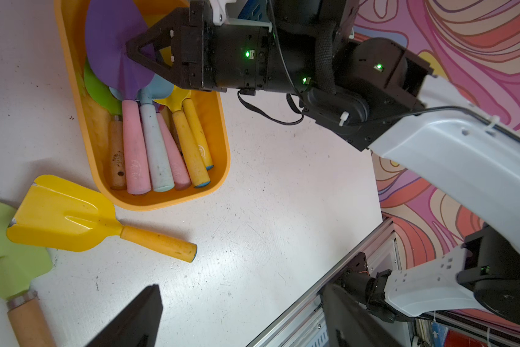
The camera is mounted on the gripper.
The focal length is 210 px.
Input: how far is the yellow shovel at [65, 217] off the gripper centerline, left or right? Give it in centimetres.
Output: Looks like 20.5 cm left.
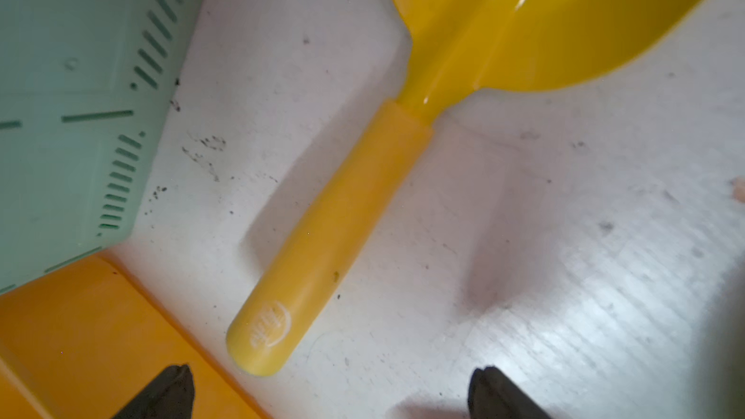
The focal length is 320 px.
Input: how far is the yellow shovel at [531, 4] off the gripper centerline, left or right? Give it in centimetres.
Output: Looks like 4.7 cm right.
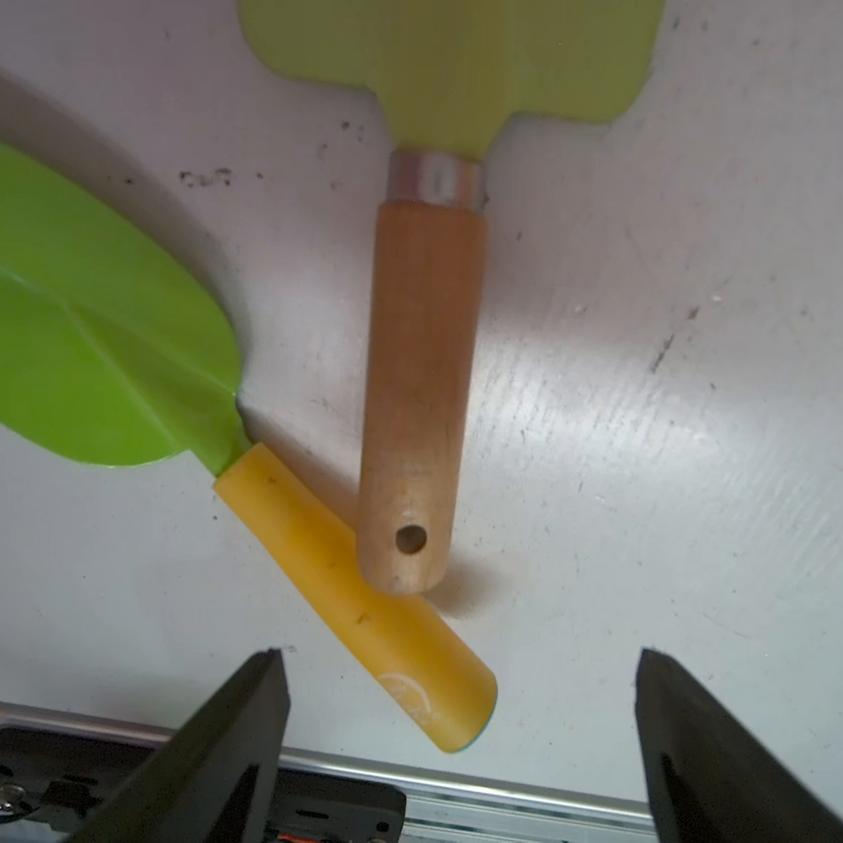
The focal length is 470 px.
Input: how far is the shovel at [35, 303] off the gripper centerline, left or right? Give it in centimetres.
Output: Looks like 9.8 cm left.
